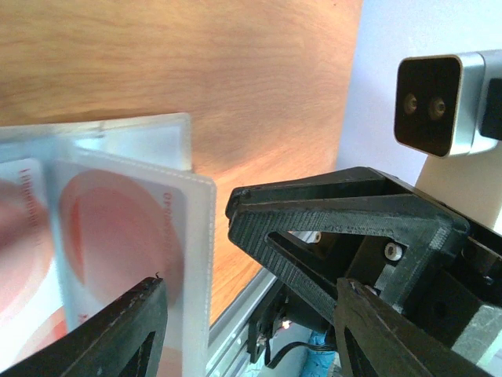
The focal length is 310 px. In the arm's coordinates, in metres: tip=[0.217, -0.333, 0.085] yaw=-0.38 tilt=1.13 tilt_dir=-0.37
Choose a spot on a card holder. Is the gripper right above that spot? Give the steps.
Card holder: at (119, 219)
Where the gripper would land: (82, 232)
Error right in the picture ≈ -0.008 m (as if seen from straight overhead; perspective puts the point's pixel right of the landing spot)
Error up in the picture ≈ 0.020 m
Picture right, in the arm's axes = (cos(yaw), sin(yaw)) = (cos(-0.38), sin(-0.38)) = (0.929, -0.371)
Picture up, in the arm's axes = (-sin(yaw), cos(yaw)) = (0.371, 0.929)
Move = error right · picture right + error up · picture up = -0.008 · (0.929, -0.371) + 0.020 · (0.371, 0.929) = (0.000, 0.022) m
New position = tip + move = (0.217, -0.333) + (0.000, 0.022) = (0.217, -0.311) m
Distance to move = √(0.000² + 0.022²) = 0.022 m
Lined up (within 0.02 m)? 0.022 ≥ 0.02, so no
